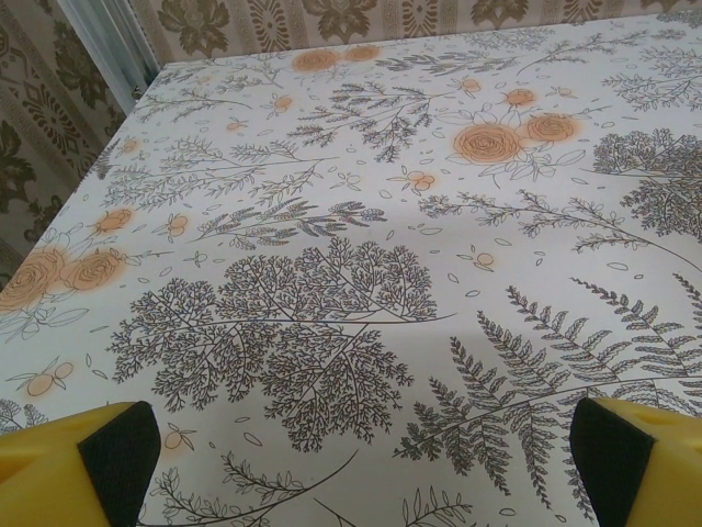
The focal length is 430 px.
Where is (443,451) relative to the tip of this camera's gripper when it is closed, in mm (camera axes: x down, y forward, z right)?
(34, 61, 31)

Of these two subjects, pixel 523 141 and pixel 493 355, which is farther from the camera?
pixel 523 141

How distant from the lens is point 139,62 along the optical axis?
0.42 metres

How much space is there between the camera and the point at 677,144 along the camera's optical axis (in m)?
0.24

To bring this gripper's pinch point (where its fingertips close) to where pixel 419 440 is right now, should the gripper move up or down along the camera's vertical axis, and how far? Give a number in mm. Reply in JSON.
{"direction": "down", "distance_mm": 31}

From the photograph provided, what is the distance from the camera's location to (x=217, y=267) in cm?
22.7

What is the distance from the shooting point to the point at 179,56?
1.409ft

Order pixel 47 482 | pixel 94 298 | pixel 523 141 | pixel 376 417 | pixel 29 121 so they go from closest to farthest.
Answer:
pixel 47 482 → pixel 376 417 → pixel 94 298 → pixel 523 141 → pixel 29 121

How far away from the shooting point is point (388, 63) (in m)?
0.34

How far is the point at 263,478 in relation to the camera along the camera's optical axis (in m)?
0.16

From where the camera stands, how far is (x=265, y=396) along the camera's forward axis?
0.583ft

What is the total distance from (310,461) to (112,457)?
3.66 inches

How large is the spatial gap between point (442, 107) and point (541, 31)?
0.13 metres

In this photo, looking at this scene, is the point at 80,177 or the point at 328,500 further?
the point at 80,177

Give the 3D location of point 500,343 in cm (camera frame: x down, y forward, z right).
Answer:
(3.3, 17.9, 6.1)

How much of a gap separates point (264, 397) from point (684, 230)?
8.27 inches

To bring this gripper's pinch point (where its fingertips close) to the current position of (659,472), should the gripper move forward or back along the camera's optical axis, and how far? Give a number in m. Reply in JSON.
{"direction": "back", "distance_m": 0.026}

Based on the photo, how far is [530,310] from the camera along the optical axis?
186 millimetres

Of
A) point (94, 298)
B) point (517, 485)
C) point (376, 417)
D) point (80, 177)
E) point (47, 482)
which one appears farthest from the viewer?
point (80, 177)

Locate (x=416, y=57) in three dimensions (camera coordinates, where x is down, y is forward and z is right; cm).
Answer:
(-16.7, 34.3, 5.0)

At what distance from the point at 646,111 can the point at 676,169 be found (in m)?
0.06

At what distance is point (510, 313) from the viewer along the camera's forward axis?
0.19 m

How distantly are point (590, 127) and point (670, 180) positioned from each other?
5.8cm

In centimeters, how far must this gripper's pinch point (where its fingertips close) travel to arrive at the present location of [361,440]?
7.5

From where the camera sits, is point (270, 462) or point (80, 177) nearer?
point (270, 462)

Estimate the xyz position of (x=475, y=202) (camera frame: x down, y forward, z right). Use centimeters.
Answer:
(-3.4, 23.2, 6.6)

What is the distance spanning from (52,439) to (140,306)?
155 millimetres
